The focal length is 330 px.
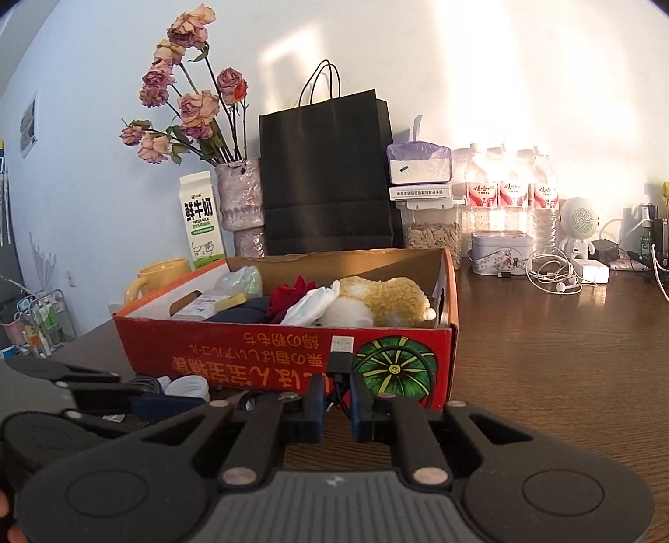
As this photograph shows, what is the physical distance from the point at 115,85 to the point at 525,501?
137.2cm

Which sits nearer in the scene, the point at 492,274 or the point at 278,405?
the point at 278,405

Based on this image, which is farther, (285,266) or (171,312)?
(285,266)

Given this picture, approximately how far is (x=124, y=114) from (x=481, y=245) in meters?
1.146

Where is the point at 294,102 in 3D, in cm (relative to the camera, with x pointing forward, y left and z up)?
(66.0, 8.9, 38.3)

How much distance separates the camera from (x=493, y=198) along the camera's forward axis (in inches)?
21.04

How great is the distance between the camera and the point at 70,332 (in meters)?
1.396

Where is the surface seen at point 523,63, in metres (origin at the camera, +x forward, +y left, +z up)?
(0.469, -0.371, 0.429)

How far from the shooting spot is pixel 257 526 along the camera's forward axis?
38 millimetres

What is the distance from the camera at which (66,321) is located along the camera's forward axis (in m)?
1.371

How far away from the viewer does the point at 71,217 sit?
3.711ft

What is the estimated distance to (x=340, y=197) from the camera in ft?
1.891

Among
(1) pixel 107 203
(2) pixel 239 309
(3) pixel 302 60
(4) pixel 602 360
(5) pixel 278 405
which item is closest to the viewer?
(5) pixel 278 405

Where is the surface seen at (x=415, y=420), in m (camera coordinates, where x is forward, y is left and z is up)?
(0.076, -0.021, -0.038)

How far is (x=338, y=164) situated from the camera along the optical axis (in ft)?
1.845

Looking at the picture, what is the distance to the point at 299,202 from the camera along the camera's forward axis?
610 millimetres

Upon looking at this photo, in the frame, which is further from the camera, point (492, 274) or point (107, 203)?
point (107, 203)

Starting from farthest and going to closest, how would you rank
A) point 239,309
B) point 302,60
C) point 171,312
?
point 302,60
point 171,312
point 239,309

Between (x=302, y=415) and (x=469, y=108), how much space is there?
644 mm

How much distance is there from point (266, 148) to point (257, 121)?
156 mm

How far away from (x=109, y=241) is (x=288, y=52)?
37.26 inches

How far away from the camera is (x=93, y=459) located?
46 millimetres

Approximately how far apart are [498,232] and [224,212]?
537mm
